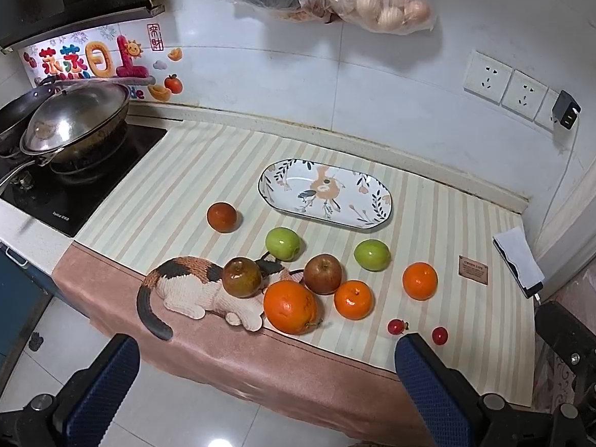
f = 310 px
real distance the wok at (70, 126) to the empty oval flowered plate at (284, 198) = 51.3 centimeters
approx. length of the empty oval flowered plate at (284, 198) = 28.0 centimeters
